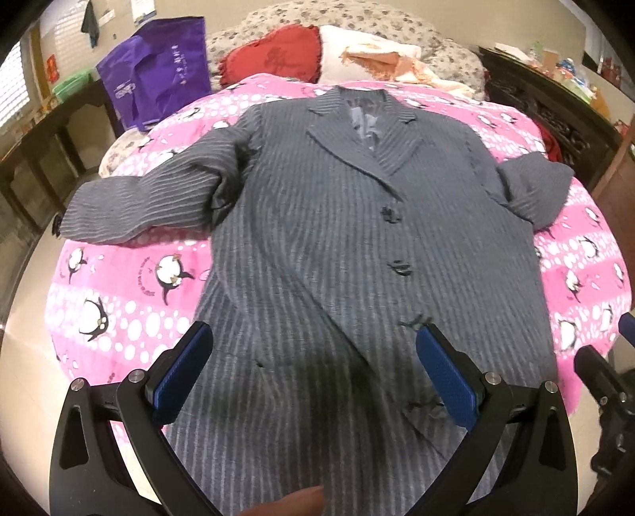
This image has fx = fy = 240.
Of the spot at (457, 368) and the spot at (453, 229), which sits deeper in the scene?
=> spot at (453, 229)
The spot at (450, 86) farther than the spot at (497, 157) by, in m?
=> 0.218
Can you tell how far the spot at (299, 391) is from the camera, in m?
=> 0.148
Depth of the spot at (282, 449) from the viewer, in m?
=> 0.126
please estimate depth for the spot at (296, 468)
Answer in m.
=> 0.118
